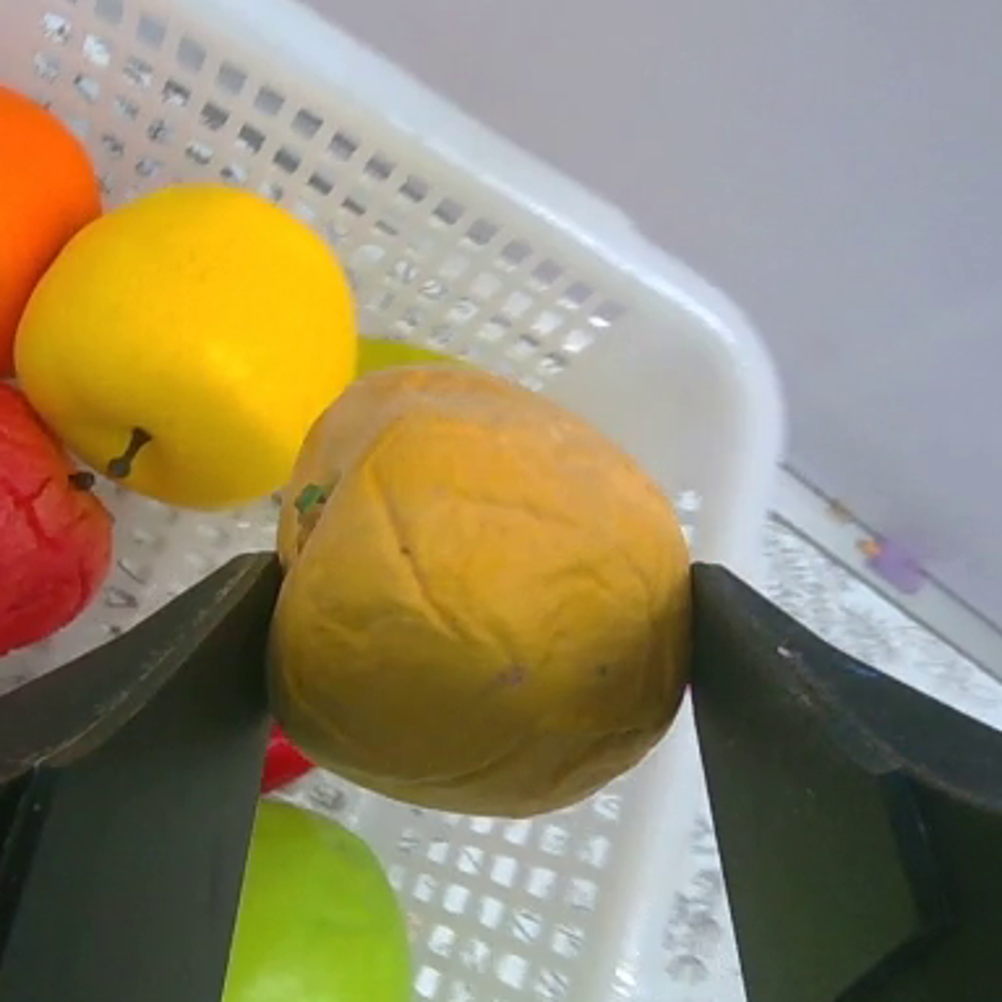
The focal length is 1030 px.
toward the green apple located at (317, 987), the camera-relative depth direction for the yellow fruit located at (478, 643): farther
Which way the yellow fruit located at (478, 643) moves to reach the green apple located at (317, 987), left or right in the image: left.
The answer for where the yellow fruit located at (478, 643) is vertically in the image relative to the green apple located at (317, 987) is up.
